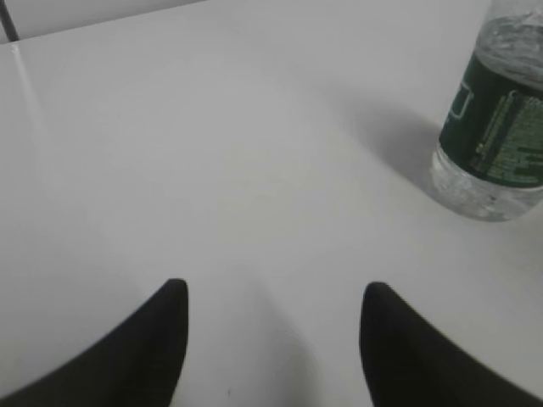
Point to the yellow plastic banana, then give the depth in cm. no yellow plastic banana visible
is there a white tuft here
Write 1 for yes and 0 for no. 0
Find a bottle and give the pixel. column 496, row 127
